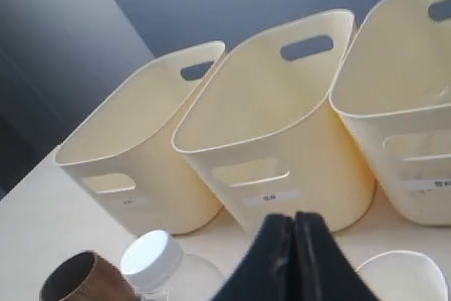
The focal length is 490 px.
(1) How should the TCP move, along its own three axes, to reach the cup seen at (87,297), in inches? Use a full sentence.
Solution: The hand-frame displacement from the fingertips to the cup seen at (87,297) is 7.8in left, 10.2in down and 11.4in forward.
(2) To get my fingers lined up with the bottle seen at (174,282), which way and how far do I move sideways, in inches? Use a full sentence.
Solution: The side offset from the fingertips to the bottle seen at (174,282) works out to 3.2in left.
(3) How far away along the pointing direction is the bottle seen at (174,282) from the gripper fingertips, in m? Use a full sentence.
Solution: Depth-wise, along the approach, the bottle seen at (174,282) lies in front of the fingers by 0.182m.
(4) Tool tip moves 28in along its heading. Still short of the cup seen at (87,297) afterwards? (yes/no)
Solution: no
